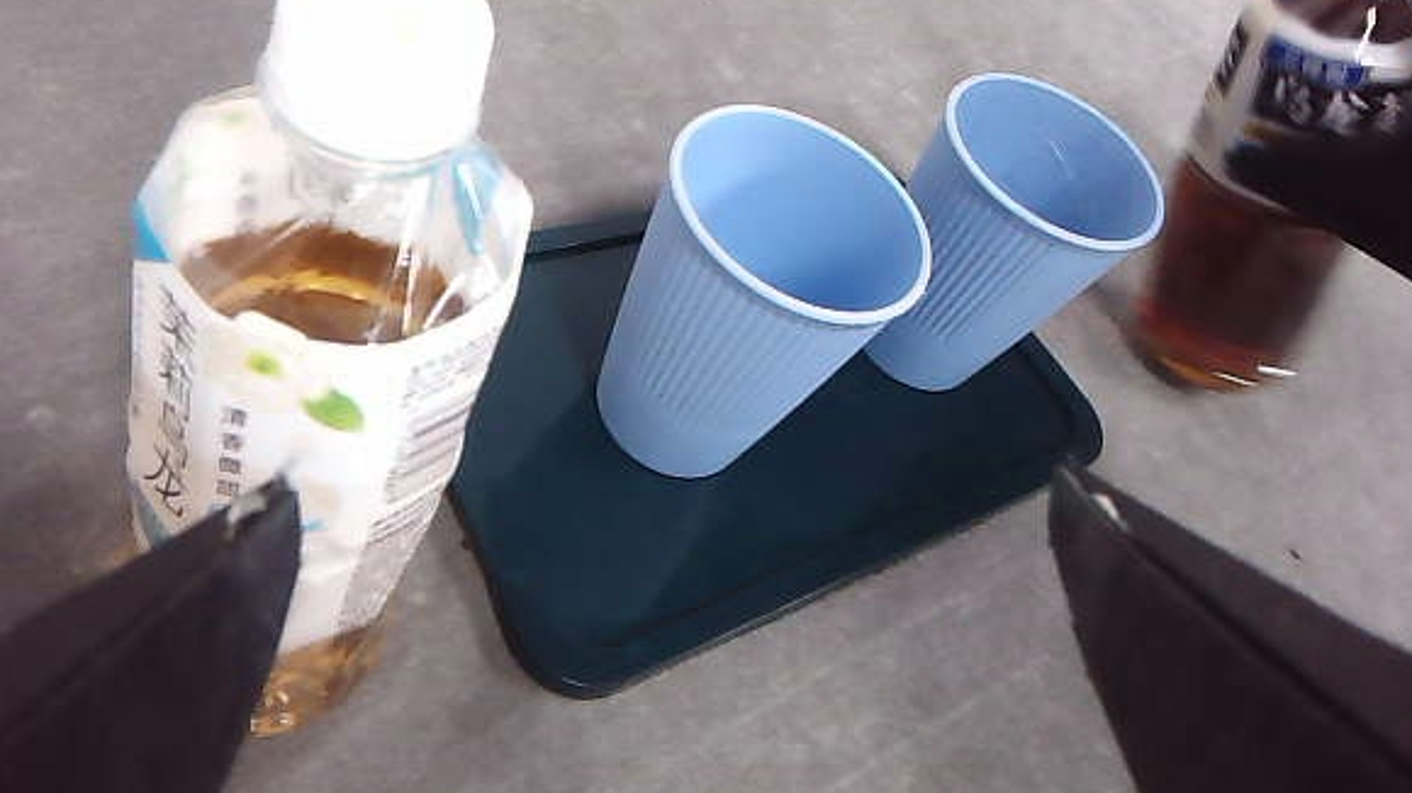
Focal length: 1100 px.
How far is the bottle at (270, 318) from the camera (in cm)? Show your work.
Physical size: about 5.9 cm
Edges: (135, 273), (477, 389)
Size in the image = sqrt((477 - 135)^2 + (389 - 273)^2) = 361 px
Depth = focal length * physical size / size in the image = 1100 * 5.9 / 361 = 18.0 cm
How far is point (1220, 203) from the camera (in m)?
0.43
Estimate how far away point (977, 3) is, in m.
0.68
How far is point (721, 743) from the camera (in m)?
0.33
